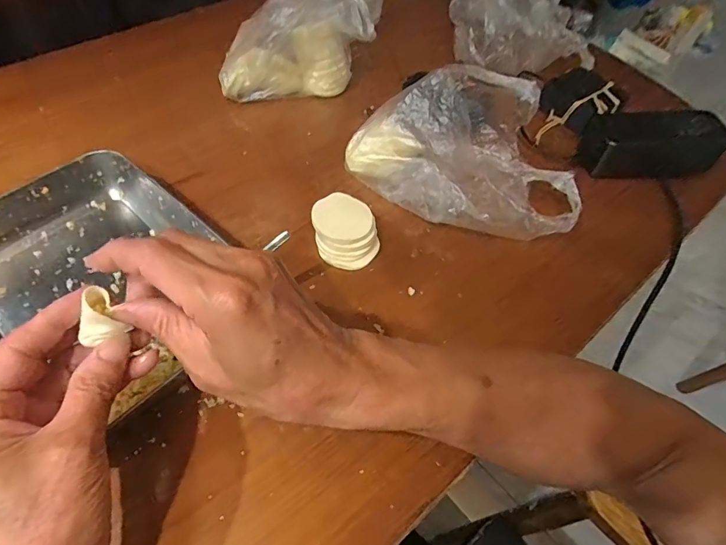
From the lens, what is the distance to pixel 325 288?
39.6cm

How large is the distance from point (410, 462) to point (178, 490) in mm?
161

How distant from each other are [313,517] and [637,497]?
0.210 meters

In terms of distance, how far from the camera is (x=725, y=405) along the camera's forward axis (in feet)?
4.747

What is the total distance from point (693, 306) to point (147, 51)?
5.671 ft

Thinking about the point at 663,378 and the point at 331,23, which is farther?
the point at 663,378

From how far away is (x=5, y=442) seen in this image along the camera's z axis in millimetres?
186

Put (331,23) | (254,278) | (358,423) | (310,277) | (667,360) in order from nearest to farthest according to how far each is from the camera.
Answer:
(254,278), (358,423), (310,277), (331,23), (667,360)

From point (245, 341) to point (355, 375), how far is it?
0.065 meters

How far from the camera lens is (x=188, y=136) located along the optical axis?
0.532m

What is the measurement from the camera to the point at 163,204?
15.66 inches

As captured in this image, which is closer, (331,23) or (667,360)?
(331,23)

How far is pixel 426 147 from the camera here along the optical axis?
1.508 ft

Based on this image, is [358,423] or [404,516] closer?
[358,423]

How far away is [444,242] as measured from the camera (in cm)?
43.1

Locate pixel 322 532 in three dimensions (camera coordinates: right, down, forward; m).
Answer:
(-0.027, 0.166, 0.280)

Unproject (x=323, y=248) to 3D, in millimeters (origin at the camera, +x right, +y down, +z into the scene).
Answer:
(-38, -22, 412)

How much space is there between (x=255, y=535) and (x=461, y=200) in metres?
0.317

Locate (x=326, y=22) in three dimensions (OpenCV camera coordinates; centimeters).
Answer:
(-4.4, -29.4, 51.7)

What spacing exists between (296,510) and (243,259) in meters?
0.177

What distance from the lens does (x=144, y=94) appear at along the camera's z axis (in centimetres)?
58.4

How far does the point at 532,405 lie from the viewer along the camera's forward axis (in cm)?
28.4

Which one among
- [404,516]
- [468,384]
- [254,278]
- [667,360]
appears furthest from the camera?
[667,360]
